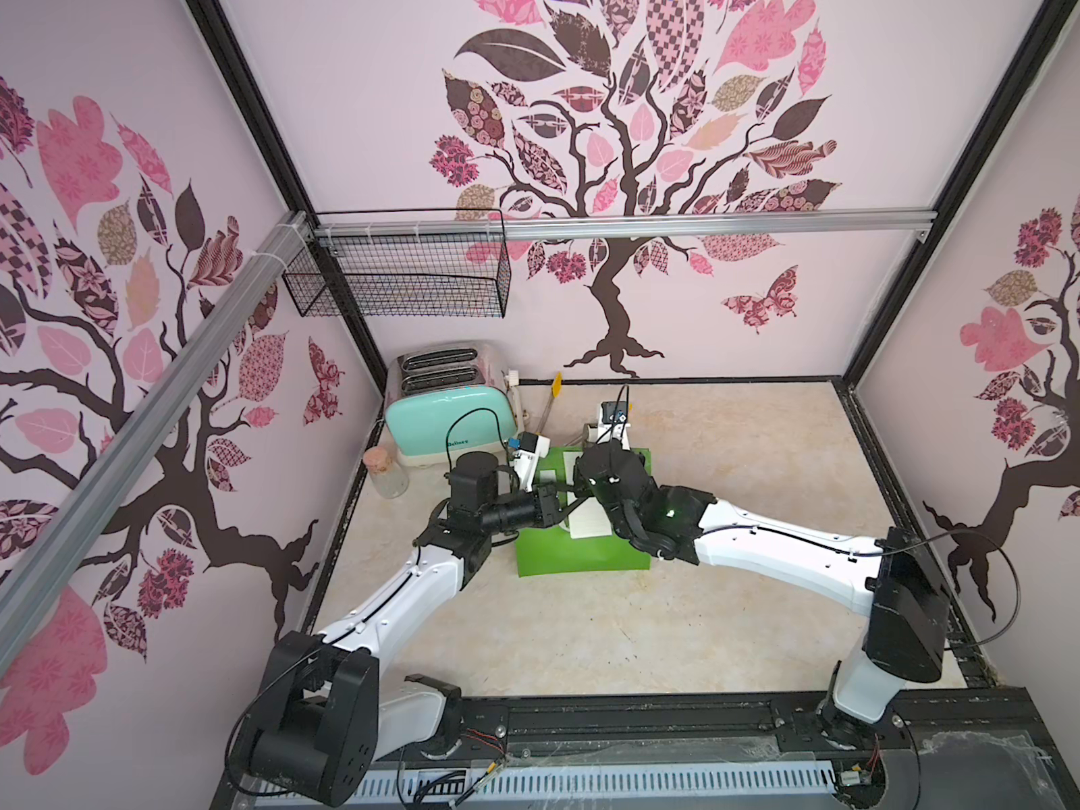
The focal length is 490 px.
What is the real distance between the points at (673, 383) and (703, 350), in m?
0.11
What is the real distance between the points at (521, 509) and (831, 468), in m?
0.72
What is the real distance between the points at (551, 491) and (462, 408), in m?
0.17
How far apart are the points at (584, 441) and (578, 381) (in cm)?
51.3
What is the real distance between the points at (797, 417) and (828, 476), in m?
0.18
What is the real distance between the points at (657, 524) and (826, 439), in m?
0.72
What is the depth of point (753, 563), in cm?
51.9
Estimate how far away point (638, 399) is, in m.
1.22
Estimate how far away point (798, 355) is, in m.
1.25
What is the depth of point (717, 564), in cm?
55.7
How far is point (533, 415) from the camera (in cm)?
116.7
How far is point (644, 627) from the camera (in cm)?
86.0
